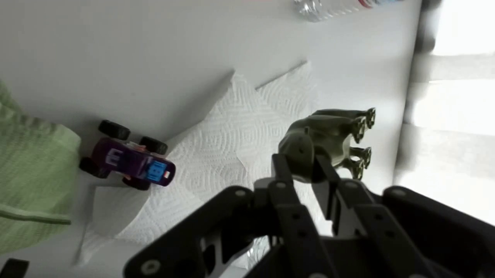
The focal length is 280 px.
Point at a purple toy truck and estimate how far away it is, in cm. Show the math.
Location: (131, 158)
Edges: (95, 145), (173, 177)
Apparent size = √((173 − 95)² + (177 − 145)²) = 84 px
Physical size ≈ 7.5 cm
Depth = focal length × physical size / apparent size = 280 × 7.5 / 84 = 25.0 cm
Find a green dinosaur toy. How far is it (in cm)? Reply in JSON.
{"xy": [318, 135], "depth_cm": 17.1}
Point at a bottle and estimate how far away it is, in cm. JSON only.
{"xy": [318, 14], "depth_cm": 35.5}
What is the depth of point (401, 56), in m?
0.52
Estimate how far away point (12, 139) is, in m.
0.19
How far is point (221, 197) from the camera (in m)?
0.12
